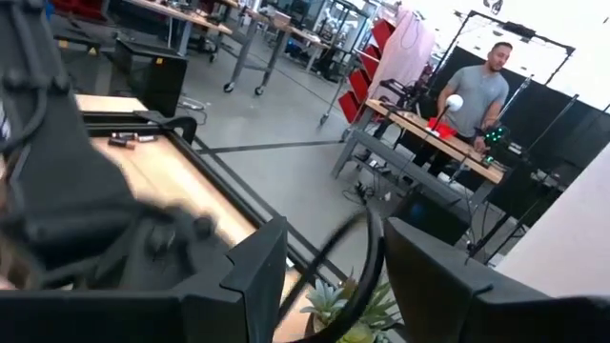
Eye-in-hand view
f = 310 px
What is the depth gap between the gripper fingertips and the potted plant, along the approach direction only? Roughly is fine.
Ignoring sideways offset, the potted plant is ahead of the fingertips along the tool axis by 0.23 m.
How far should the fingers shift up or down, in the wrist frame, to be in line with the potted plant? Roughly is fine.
For the arm to point straight at the potted plant, its up/down shift in the gripper's own frame is 0.24 m down.
